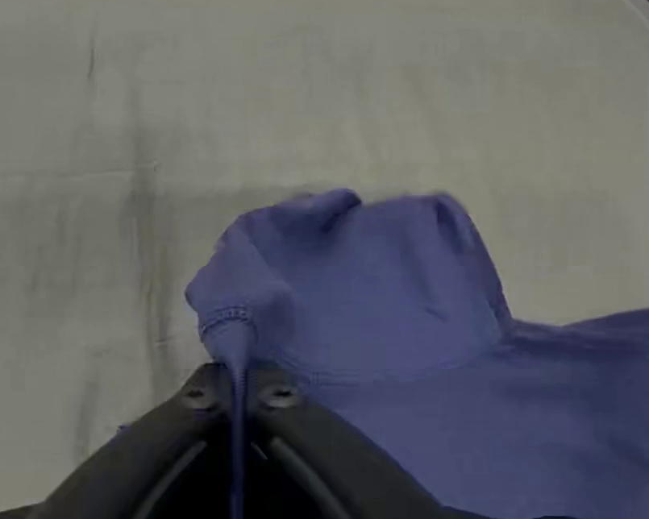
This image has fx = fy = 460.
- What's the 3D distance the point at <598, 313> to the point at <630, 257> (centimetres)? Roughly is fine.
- It comes to 9 centimetres.
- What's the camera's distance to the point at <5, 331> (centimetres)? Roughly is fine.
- The camera is 20 centimetres from the point at <5, 331>.
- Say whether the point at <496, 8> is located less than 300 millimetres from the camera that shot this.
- no
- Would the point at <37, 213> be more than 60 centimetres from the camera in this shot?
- no
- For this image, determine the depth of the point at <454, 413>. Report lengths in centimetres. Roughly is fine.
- About 22 centimetres.
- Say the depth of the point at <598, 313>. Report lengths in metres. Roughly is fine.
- Somewhere near 0.33 metres.
